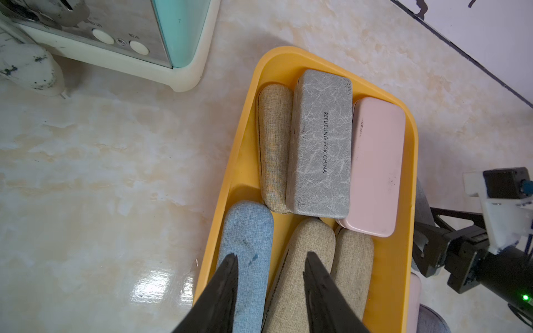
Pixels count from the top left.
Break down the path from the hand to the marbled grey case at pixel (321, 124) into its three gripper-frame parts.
right: 61 mm, up: 27 mm, forward: 144 mm
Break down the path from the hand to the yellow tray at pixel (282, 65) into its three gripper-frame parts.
right: 17 mm, up: 83 mm, forward: 184 mm
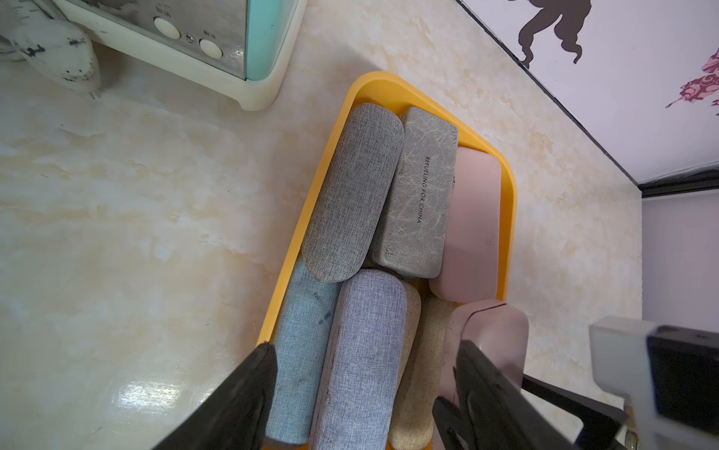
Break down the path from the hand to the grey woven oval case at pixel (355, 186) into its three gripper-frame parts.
left: 4 mm, up: 13 mm, forward: 140 mm
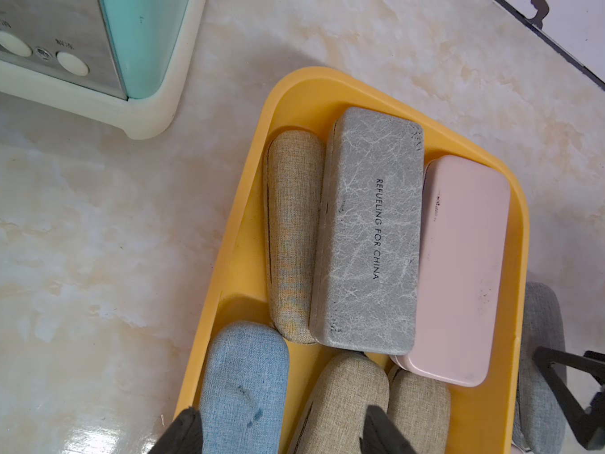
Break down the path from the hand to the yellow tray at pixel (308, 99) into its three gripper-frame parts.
right: 23 mm, up: 86 mm, forward: 179 mm
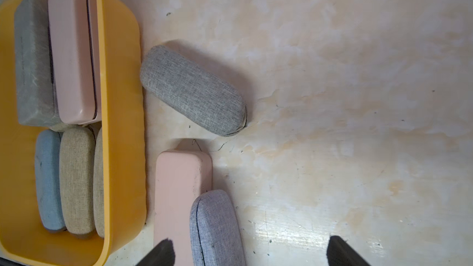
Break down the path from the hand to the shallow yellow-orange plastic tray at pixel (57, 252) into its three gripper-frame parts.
left: 272 mm, down: 149 mm, forward: 102 mm
